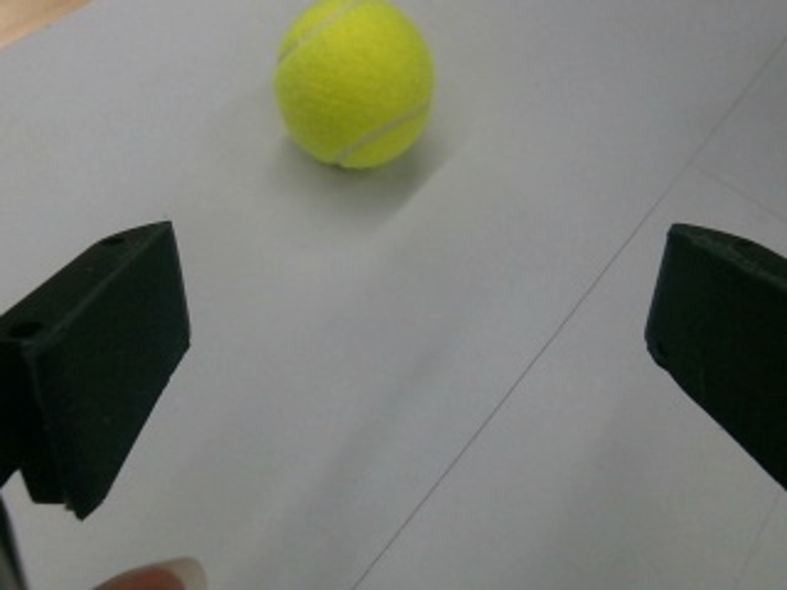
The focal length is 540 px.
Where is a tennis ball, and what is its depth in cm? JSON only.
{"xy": [355, 82], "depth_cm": 19.3}
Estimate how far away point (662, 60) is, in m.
0.29
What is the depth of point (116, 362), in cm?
7.6
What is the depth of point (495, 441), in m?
0.19
